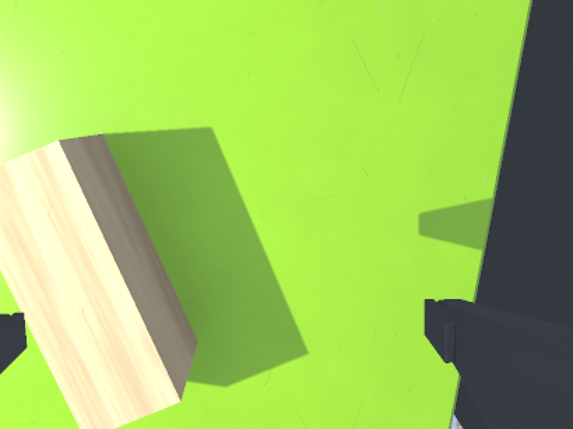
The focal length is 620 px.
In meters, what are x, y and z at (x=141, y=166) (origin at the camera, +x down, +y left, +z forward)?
(-0.022, 0.066, 0.278)

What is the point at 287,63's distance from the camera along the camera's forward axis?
0.273 meters

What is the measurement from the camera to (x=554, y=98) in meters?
0.682

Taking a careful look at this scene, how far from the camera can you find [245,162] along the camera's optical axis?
0.280 m

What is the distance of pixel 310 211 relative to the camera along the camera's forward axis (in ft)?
0.935

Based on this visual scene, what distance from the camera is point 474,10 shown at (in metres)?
0.273

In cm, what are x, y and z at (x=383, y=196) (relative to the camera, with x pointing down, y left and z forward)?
(-0.8, -4.5, 28.5)

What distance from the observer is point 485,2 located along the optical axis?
0.272 meters

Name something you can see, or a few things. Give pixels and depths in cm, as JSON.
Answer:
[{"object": "block", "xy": [87, 280], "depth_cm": 22.3}]

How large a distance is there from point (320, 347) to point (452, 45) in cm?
15.2

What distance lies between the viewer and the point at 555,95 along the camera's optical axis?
0.679 meters

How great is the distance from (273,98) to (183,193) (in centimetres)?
5.9

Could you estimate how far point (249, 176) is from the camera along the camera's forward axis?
0.922 ft
